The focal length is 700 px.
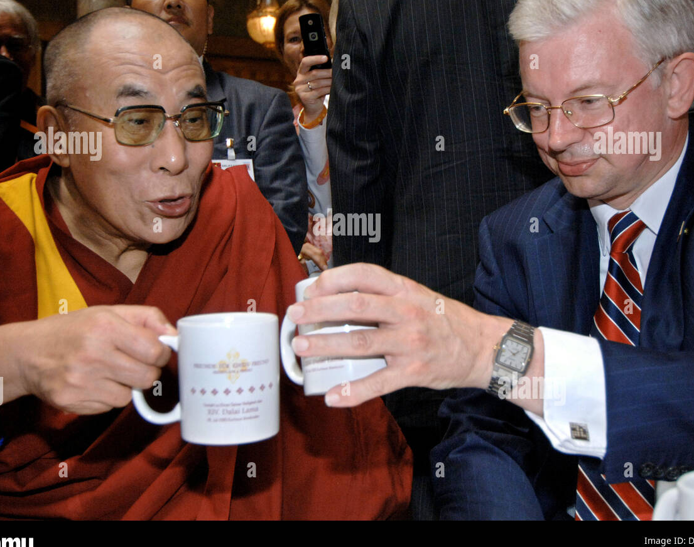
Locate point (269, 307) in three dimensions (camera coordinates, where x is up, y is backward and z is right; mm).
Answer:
(-63, -1299, -144)

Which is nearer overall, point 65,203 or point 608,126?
point 608,126

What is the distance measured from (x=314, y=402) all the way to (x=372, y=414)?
136 millimetres

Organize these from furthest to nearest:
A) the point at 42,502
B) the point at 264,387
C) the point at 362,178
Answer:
the point at 362,178 > the point at 42,502 > the point at 264,387

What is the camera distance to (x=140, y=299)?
4.41ft

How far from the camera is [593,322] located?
1.28 meters

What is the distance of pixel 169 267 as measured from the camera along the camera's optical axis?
137 centimetres

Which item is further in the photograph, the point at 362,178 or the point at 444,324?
the point at 362,178

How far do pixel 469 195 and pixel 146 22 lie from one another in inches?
36.1

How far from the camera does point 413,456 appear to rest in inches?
69.9

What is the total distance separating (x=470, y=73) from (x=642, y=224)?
0.76m

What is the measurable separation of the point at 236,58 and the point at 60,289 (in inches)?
307

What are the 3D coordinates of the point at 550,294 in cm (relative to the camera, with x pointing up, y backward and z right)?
(-4, -129, 37)

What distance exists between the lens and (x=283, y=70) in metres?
8.83

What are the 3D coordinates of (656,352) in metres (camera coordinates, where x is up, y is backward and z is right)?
(-0.11, -0.98, 0.43)

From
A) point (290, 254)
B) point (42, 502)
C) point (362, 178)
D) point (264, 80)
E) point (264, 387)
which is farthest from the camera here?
point (264, 80)

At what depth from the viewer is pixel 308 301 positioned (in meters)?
0.86

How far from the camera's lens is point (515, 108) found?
1343mm

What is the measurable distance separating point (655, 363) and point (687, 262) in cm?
28

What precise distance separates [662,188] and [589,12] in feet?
1.11

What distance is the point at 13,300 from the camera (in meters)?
1.25

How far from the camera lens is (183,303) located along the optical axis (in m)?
1.33
